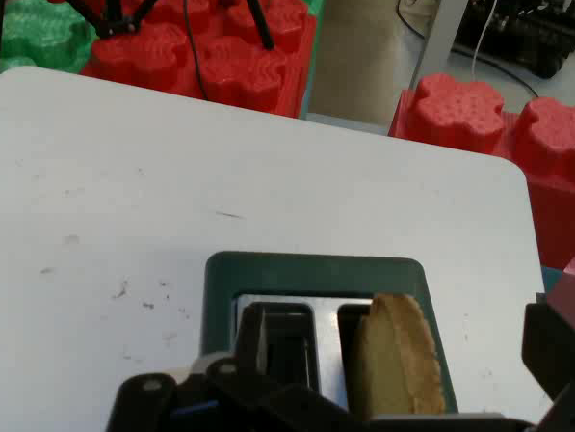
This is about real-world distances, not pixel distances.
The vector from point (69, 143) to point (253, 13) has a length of 426 mm.
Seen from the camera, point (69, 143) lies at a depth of 601 mm.
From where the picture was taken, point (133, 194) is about 563 mm away.
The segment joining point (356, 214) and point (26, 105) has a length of 374 mm.
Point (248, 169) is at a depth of 603 mm.
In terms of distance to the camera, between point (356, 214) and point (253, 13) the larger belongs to point (253, 13).
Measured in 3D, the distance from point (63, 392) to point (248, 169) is 279 mm.
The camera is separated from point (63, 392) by 426 mm.
